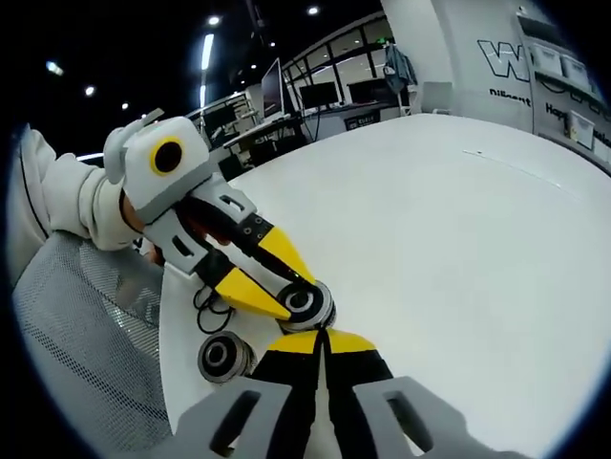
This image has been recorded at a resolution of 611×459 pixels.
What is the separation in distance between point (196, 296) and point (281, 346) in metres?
0.156

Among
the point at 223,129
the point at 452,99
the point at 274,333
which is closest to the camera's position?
the point at 274,333

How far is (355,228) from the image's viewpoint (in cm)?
20.7

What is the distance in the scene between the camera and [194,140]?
12.4 cm

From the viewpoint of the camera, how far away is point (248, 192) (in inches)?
15.66

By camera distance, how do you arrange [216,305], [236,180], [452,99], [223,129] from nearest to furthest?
[216,305] < [236,180] < [452,99] < [223,129]

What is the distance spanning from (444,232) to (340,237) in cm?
10.4

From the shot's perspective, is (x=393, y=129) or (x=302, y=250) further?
(x=393, y=129)

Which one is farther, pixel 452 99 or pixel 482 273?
pixel 452 99

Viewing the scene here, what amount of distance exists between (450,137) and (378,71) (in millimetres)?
3418

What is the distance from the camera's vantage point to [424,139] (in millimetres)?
418

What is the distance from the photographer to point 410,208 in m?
0.206

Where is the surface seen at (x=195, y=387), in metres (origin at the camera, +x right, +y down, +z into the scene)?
(-0.092, 0.117, 0.102)

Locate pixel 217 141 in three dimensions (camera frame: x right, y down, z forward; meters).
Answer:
(-1.866, -1.801, 3.250)

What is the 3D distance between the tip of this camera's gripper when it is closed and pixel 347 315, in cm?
2.0

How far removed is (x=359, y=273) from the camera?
15.7cm

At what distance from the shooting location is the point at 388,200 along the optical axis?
0.761ft

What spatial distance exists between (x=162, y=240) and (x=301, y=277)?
110 mm

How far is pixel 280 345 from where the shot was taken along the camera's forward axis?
83mm

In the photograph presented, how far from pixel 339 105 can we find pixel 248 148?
78.63 inches

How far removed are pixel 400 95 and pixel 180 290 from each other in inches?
105.72

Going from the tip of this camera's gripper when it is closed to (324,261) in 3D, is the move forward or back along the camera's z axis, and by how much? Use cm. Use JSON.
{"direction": "forward", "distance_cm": 5.5}

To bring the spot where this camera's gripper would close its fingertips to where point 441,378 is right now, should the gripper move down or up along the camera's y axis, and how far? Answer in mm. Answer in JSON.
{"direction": "down", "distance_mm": 18}

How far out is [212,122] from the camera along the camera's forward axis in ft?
9.525

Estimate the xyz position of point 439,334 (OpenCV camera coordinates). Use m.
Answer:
(0.078, 0.061, 0.097)

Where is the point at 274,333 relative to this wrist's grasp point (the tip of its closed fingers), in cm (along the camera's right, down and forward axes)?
(-3.3, 1.0, 0.8)

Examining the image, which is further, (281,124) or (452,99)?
(452,99)
